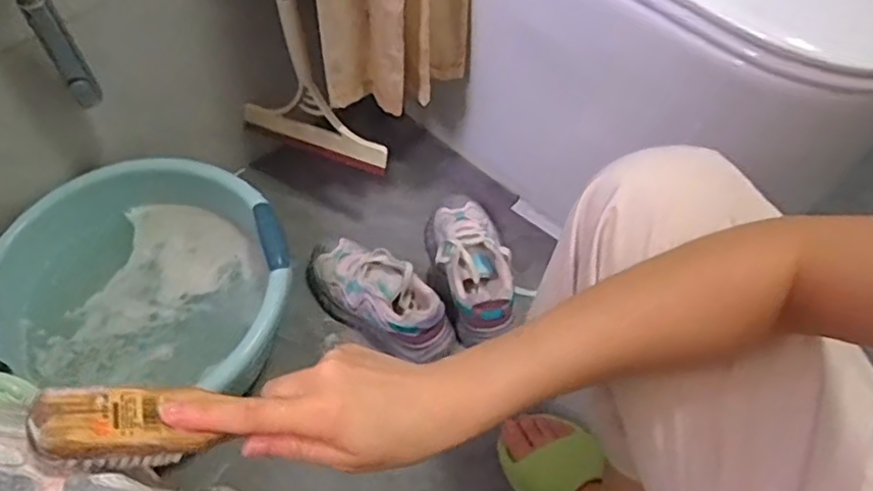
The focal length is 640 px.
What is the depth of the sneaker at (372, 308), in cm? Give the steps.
Edge pixels: (316, 248), (454, 349)
Physical size across the view: about 23.0 cm
Size in pixels = sqrt((454 - 316)^2 + (349 - 248)^2) = 171 px
Depth = focal length * physical size / size in pixels = 640 * 23.0 / 171 = 86.1 cm
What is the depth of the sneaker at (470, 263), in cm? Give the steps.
Edge pixels: (444, 203), (502, 333)
Physical size across the view: about 19.5 cm
Size in pixels = sqrt((502 - 444)^2 + (333 - 203)^2) = 142 px
Depth = focal length * physical size / size in pixels = 640 * 19.5 / 142 = 87.9 cm
